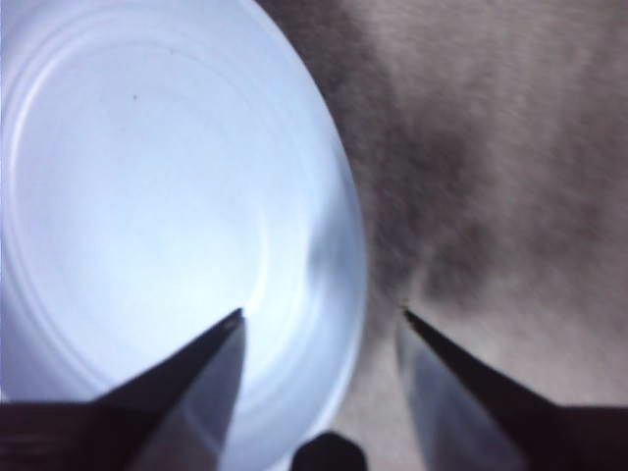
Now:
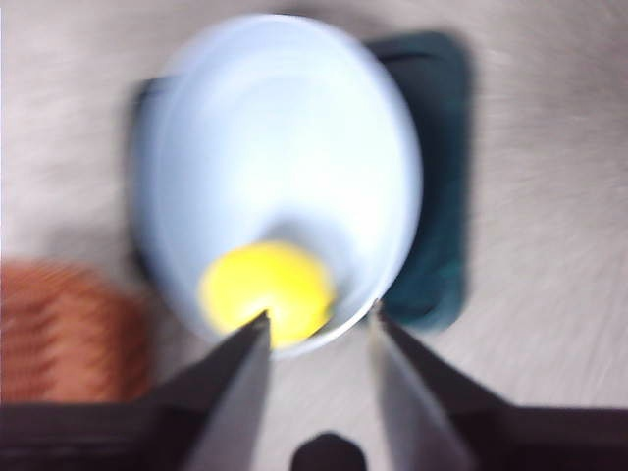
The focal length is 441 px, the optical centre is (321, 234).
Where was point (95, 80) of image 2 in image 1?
out of view
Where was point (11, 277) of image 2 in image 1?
out of view
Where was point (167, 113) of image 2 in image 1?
out of view
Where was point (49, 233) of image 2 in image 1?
out of view
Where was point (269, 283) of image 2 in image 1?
out of view
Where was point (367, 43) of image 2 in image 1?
out of view
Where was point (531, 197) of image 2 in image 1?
out of view
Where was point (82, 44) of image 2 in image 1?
out of view
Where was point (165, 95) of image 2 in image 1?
out of view
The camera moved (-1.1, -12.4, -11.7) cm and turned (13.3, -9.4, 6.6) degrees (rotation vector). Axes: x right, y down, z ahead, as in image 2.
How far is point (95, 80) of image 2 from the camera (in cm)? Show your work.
In image 1: out of view, so can't triangulate
Depth ≈ 38.0 cm
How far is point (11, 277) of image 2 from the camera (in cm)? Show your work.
In image 1: out of view, so can't triangulate
Depth ≈ 34.7 cm
